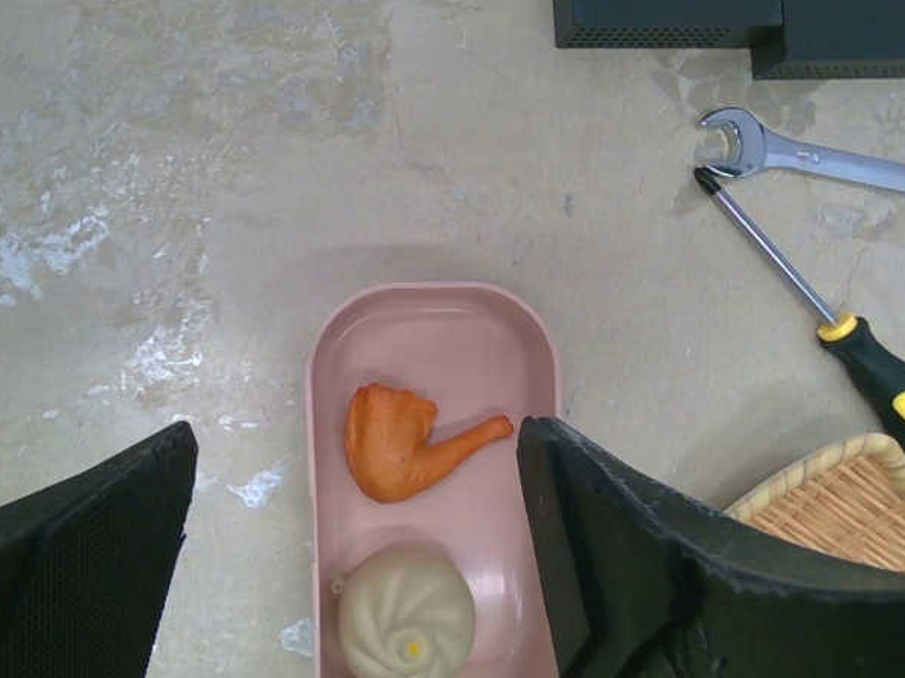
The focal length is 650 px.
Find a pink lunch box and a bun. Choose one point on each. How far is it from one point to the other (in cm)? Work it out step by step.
Pink lunch box: at (432, 323), depth ≈ 29.4 cm
Bun: at (405, 630), depth ≈ 25.2 cm
Gap across the image ≈ 12.0 cm
Depth gap = 29.4 − 25.2 = 4.2 cm
Straight-line distance = √(gap across the image² + depth gap²) = √(12.0² + 4.2²) = 12.7 cm
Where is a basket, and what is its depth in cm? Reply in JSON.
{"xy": [871, 506], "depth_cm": 29.0}
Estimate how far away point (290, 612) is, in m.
0.289
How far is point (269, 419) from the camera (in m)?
0.290
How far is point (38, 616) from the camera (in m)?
0.083
